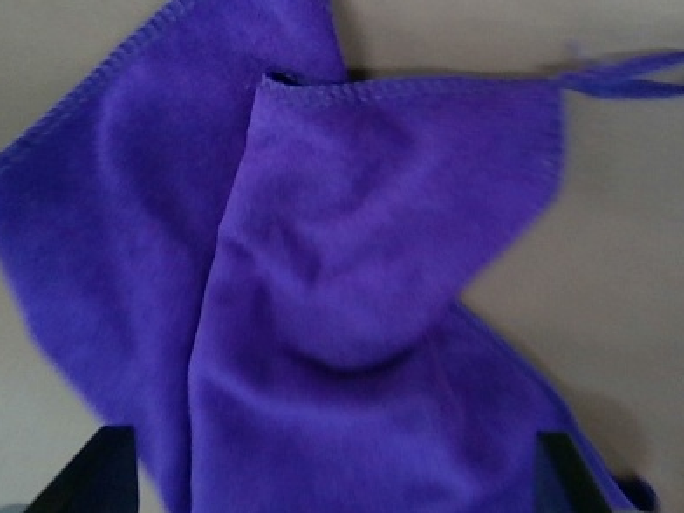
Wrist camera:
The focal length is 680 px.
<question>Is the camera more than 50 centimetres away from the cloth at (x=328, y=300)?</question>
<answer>No</answer>
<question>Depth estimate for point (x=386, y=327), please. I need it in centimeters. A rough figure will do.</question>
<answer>23</answer>
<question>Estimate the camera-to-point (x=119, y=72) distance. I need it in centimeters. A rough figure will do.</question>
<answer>20</answer>
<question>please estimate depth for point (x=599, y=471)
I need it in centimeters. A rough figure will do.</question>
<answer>25</answer>
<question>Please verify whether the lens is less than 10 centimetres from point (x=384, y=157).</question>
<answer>No</answer>
